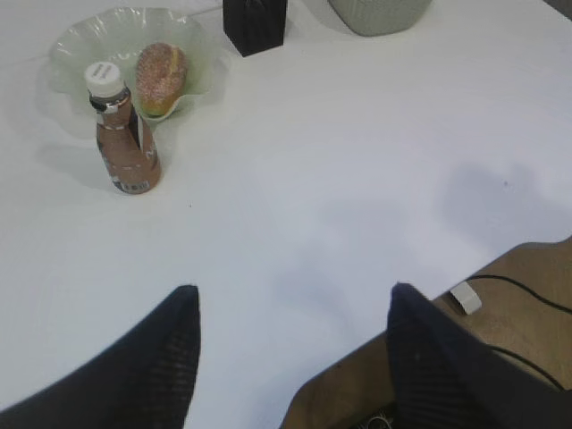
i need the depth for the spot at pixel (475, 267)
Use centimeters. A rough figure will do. 50 centimeters.
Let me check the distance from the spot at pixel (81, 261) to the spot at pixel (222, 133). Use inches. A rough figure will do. 9 inches.
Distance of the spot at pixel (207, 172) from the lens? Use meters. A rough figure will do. 0.55 meters.
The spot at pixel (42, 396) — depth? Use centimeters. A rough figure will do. 7 centimeters.
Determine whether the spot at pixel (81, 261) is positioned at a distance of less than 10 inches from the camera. Nope.
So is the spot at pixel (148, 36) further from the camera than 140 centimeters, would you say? Nope.
